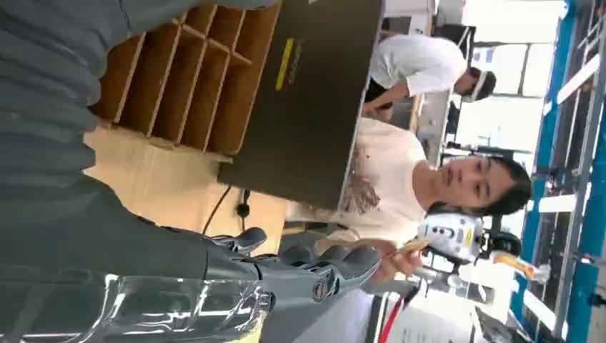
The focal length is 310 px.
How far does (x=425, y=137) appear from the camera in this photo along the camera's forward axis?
2902mm

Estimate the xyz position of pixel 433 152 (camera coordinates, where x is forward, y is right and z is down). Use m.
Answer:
(2.886, 1.213, -0.200)

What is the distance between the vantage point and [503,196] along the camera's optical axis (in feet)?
2.562

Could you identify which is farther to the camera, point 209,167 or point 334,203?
point 209,167

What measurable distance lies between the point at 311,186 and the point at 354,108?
96 mm

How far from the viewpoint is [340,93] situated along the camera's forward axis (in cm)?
33.6

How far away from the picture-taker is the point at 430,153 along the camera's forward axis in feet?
9.527

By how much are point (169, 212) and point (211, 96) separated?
201 mm

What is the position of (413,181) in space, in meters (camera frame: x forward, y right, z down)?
(0.918, 0.326, 0.024)

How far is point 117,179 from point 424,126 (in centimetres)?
290.9

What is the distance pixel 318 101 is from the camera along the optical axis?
35.8cm

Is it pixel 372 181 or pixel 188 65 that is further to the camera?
pixel 372 181

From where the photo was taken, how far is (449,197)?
855mm

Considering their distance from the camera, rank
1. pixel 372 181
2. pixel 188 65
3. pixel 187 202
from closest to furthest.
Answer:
1. pixel 188 65
2. pixel 187 202
3. pixel 372 181

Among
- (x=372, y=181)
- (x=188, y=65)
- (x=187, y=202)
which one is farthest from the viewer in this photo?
(x=372, y=181)

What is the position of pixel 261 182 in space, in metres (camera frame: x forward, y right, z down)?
(0.415, -0.057, 0.012)

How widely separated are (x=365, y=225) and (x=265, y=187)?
2.059ft

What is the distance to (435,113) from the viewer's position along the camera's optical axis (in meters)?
2.824

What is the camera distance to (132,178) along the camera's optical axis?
363mm

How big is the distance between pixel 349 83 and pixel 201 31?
15.4cm

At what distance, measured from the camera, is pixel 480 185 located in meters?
0.801

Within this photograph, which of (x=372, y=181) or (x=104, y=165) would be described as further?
(x=372, y=181)

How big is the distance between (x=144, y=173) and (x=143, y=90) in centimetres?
14.1
